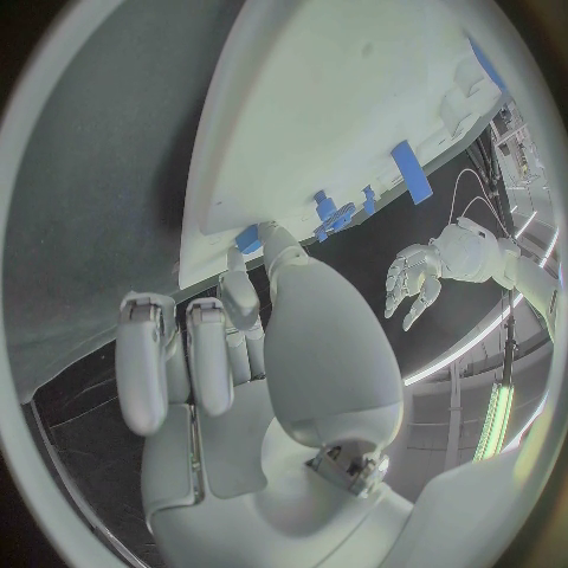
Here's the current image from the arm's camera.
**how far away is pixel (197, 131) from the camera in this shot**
About 4.2 cm

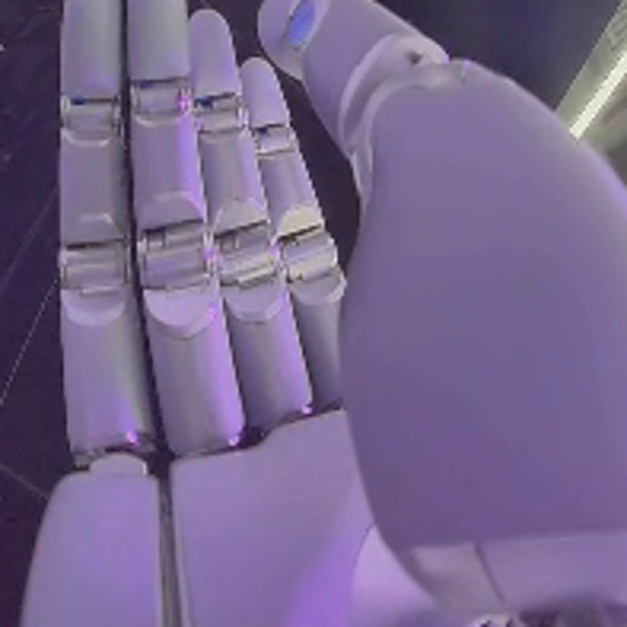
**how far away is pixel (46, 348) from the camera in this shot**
About 66.4 cm

